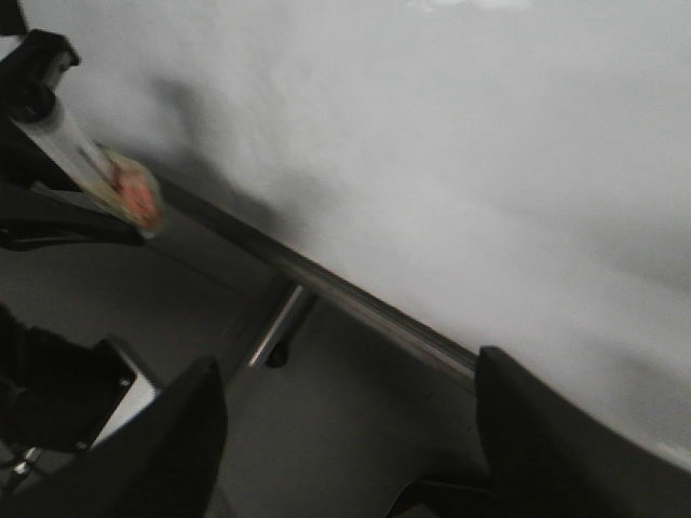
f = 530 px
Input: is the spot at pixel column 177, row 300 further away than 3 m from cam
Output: no
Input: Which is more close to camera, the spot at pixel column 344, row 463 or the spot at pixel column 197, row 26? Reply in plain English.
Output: the spot at pixel column 197, row 26
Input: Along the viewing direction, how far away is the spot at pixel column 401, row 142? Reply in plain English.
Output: Estimated at 0.221 m.
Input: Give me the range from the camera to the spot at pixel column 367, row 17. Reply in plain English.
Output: Looks like 0.209 m.
